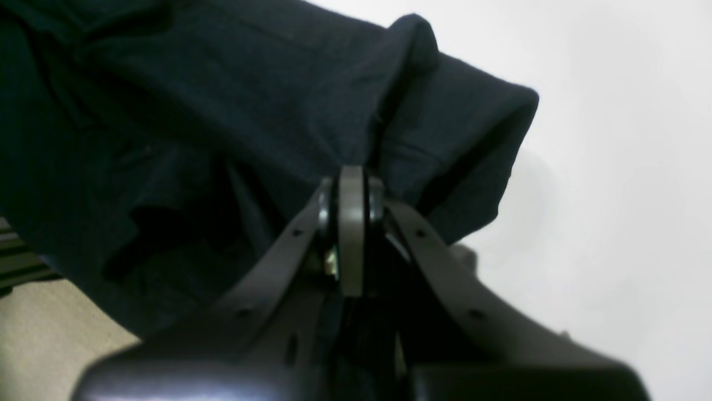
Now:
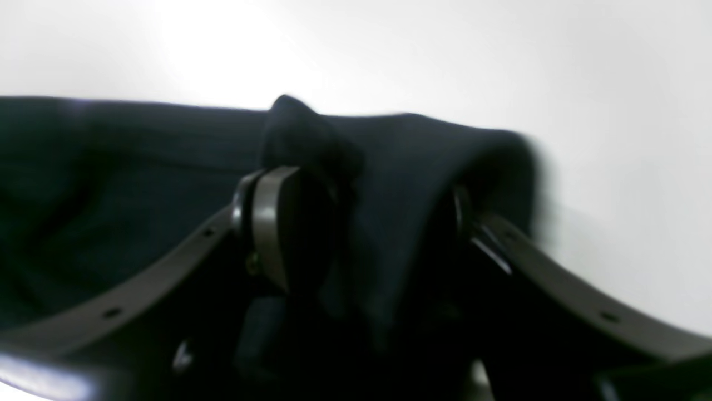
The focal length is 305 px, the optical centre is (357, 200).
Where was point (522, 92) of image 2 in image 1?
[539, 67]
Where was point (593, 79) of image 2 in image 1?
[588, 74]
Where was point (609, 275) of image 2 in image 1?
[544, 209]
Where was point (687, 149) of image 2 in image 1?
[624, 142]
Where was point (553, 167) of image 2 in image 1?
[538, 128]
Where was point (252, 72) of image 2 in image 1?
out of view
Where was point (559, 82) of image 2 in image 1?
[566, 68]
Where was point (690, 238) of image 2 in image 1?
[600, 199]
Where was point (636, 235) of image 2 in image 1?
[570, 189]
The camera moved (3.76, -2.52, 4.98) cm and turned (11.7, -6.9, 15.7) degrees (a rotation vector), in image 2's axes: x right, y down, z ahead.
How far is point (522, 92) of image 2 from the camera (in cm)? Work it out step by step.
In image 1: (539, 67)
Lens distortion: small
With the camera's turn undone = (539, 67) rotated by (-11.7, 6.9, -15.7) degrees = (539, 81)
Parallax in x = 539 - 522 = 17 px
Pixels from centre = 539 - 357 = 182 px
Depth = (focal length × move right - pixels from centre × move ahead) / parallax = (305 × 3.76 - 182 × 4.98) / 17 = (1146.8 - 906.36) / 17 = 240.44 / 17 = 14.1 cm
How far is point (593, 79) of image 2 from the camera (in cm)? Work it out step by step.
In image 1: (588, 74)
Lens distortion: small
With the camera's turn undone = (588, 74) rotated by (-11.7, 6.9, -15.7) degrees = (591, 72)
Parallax in y = 72 - 79 = -7 px, too small to triangulate
Estimated depth ≈ 13.9 cm
